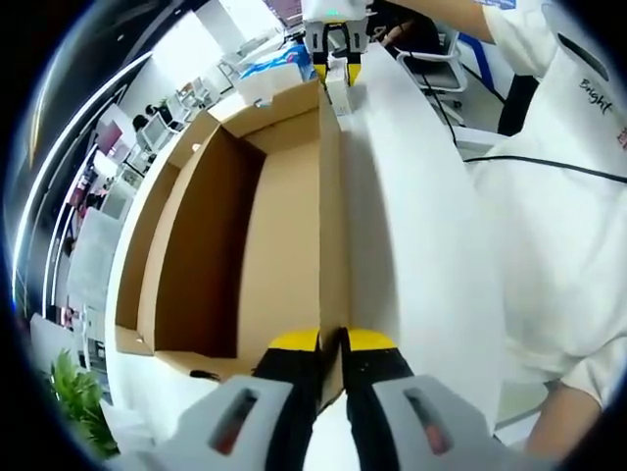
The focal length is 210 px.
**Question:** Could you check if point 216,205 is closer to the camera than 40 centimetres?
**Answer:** Yes

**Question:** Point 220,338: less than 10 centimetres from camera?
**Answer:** No

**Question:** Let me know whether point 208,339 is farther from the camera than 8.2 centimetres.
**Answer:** Yes

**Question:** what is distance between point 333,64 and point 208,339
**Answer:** 43.4 centimetres

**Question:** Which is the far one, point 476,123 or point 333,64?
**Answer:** Point 476,123

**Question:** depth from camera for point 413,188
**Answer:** 19.9 centimetres

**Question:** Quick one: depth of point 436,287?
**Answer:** 15.5 centimetres

